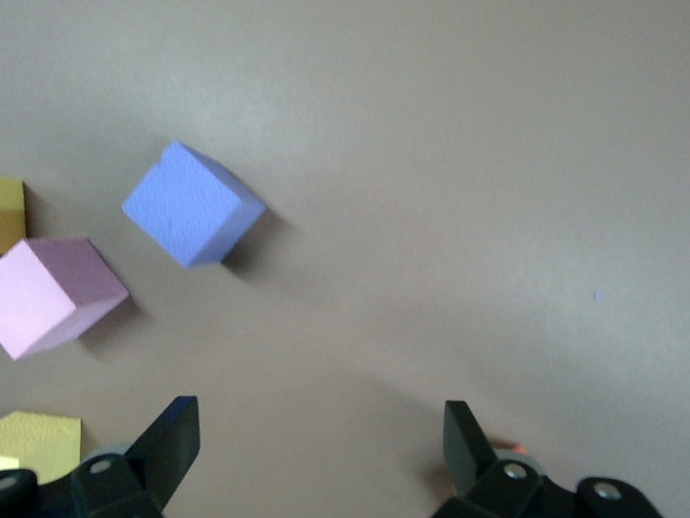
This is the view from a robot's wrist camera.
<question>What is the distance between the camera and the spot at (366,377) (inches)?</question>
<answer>~12.9 inches.</answer>
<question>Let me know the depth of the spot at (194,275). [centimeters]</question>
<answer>~33.3 centimeters.</answer>
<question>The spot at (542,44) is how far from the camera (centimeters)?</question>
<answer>~29.9 centimeters.</answer>
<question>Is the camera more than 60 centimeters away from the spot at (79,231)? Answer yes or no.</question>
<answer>No.</answer>
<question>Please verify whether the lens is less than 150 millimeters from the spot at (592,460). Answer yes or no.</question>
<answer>No.</answer>
